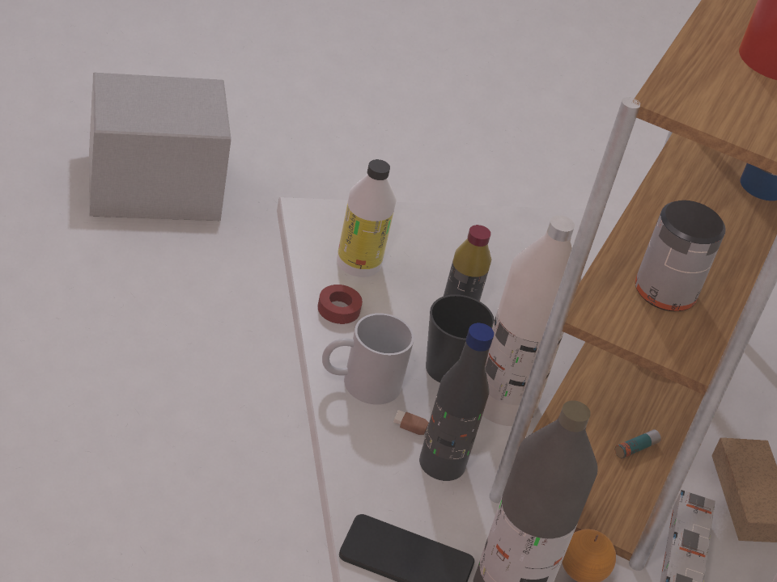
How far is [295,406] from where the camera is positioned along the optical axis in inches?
115.32

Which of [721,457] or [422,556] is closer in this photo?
[422,556]

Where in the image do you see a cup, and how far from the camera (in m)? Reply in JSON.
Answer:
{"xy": [454, 323], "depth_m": 2.002}

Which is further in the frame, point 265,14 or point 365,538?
point 265,14

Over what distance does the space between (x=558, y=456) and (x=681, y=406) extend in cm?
50.9

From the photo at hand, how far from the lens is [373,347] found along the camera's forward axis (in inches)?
77.62

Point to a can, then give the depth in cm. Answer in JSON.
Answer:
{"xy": [680, 255], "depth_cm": 164.0}

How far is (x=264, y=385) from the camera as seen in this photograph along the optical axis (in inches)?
116.47

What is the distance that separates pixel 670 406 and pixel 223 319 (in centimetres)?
129.0

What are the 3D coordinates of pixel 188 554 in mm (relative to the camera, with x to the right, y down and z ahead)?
(-353, 464, 2621)

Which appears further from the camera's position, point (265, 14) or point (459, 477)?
point (265, 14)

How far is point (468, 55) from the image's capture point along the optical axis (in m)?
4.00

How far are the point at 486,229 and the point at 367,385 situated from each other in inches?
10.94

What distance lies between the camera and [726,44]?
157.9 cm

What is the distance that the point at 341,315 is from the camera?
203.0cm

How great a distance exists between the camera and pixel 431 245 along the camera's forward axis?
220.1 cm

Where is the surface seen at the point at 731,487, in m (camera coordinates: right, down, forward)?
(0.438, 0.251, 1.905)

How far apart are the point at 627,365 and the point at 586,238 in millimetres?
533

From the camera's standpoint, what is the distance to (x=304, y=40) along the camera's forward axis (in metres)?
3.92
